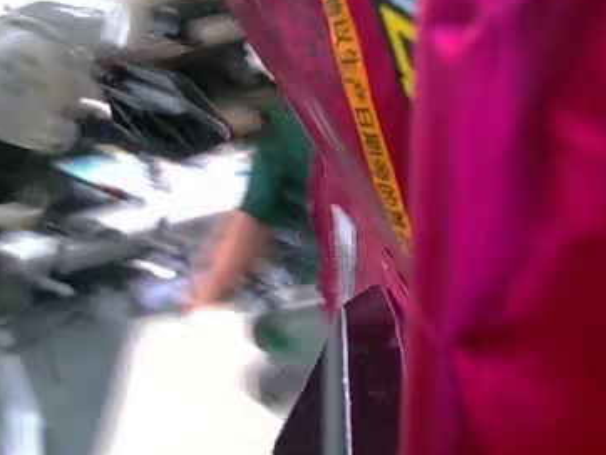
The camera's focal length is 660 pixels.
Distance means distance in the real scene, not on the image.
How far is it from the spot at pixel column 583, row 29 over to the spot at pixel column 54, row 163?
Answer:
326mm.
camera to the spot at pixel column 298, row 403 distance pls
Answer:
76mm.
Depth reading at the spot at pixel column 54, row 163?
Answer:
332mm.
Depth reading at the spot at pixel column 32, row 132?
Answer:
315mm.
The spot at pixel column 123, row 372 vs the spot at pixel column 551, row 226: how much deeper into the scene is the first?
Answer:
597mm.
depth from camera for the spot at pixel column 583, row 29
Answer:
38mm.
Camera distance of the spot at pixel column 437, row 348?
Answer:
46mm.
